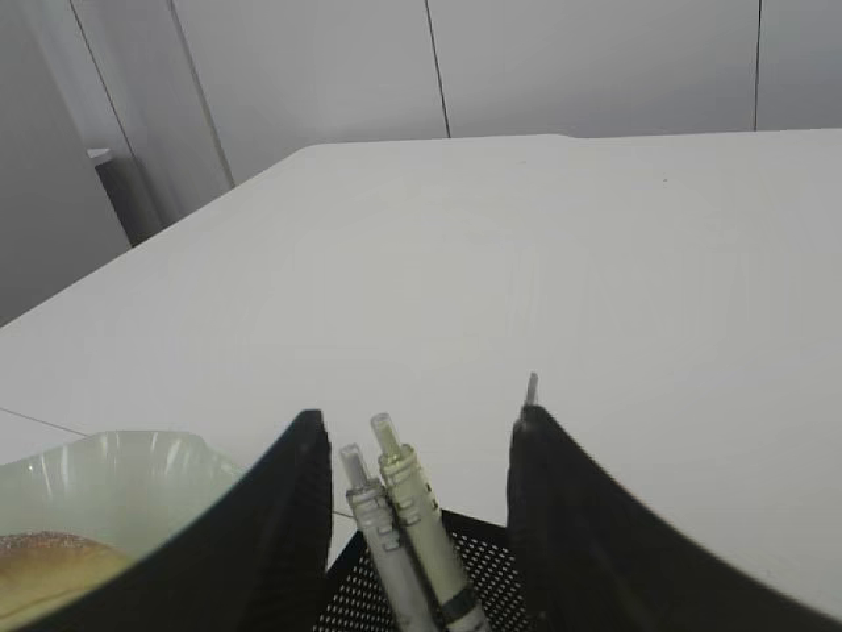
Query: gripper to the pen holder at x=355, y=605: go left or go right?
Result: Left, that's it.
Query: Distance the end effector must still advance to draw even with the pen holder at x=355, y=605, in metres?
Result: 0.036 metres from the fingertips.
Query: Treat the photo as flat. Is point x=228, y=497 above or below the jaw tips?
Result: In the photo, point x=228, y=497 is below the jaw tips.
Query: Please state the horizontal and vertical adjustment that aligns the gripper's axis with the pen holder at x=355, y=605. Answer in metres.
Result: You'd move 0.018 metres left and 0.089 metres down.
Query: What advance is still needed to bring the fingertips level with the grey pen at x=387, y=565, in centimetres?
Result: Around 2.9 centimetres forward.
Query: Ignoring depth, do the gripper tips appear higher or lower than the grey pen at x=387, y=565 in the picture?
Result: The gripper tips are higher in the picture.
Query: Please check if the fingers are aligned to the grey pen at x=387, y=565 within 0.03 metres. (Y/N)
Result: N.
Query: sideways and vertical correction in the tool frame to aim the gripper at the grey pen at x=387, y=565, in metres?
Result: Move 0.008 metres left and 0.066 metres down.
